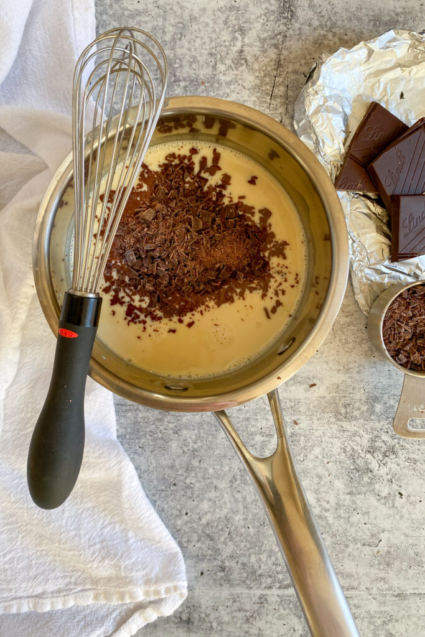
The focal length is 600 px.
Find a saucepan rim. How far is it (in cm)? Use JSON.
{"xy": [328, 302], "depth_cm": 31.9}
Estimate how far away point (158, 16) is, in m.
0.39
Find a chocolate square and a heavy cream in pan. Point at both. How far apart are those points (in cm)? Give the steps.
Chocolate square: pixel (368, 148), depth ≈ 37.3 cm
Heavy cream in pan: pixel (222, 321), depth ≈ 35.4 cm
Gap across the image ≈ 14.0 cm
Depth gap = 37.3 - 35.4 = 1.9 cm
Total distance = sqrt(gap across the image^2 + depth gap^2) = sqrt(14.0^2 + 1.9^2) = 14.1 cm
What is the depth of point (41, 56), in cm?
36.9
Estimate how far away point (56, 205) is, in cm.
31.4
